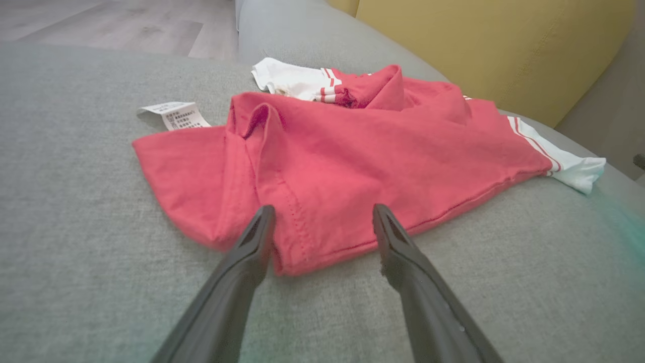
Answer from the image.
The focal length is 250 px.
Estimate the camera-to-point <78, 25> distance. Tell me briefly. That's 1246 millimetres.
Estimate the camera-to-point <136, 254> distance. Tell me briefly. That's 100 millimetres.
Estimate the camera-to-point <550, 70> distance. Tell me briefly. That's 563 millimetres.
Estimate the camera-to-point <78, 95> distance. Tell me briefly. That's 166 millimetres.
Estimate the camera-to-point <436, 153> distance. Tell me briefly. That's 172 millimetres.
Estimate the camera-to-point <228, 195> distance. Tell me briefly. That's 118 millimetres.
